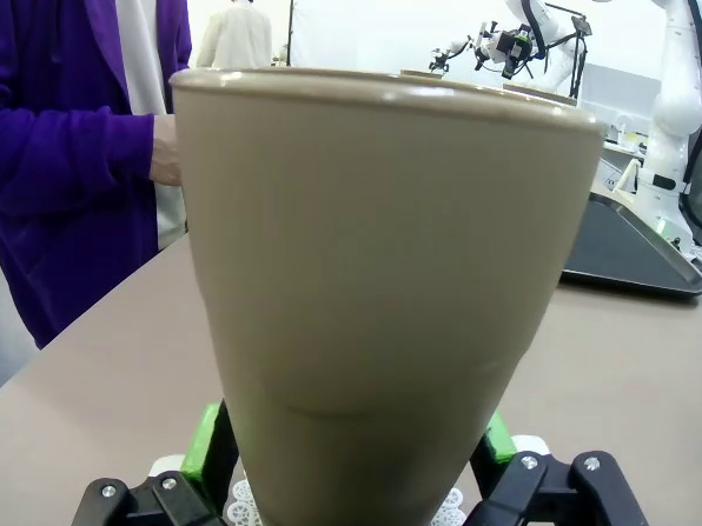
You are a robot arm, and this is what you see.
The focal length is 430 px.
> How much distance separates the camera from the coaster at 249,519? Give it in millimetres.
140 millimetres.
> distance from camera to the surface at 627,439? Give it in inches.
7.6 inches.
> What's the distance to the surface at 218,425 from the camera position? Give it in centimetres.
11.9 centimetres.
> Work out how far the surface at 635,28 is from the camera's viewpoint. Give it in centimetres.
268.2 centimetres.
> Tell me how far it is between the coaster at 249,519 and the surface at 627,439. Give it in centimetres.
20.3 centimetres.
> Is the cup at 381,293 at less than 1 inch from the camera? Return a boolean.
False
